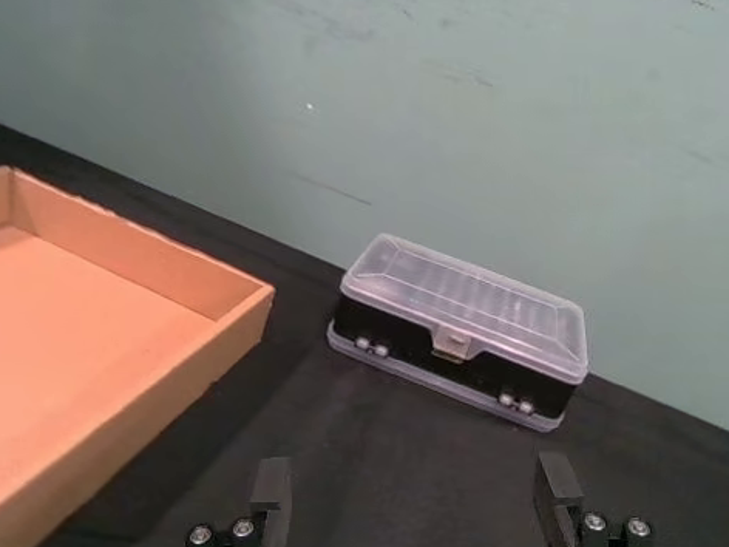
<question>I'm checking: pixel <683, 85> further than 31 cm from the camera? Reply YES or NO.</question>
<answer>YES</answer>
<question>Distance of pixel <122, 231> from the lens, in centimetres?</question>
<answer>37.9 cm.</answer>
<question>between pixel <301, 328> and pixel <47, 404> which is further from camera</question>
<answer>Pixel <301, 328> is further away.</answer>
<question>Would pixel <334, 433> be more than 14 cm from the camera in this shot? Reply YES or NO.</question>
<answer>YES</answer>
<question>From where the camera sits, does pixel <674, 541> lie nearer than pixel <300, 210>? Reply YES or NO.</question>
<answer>YES</answer>
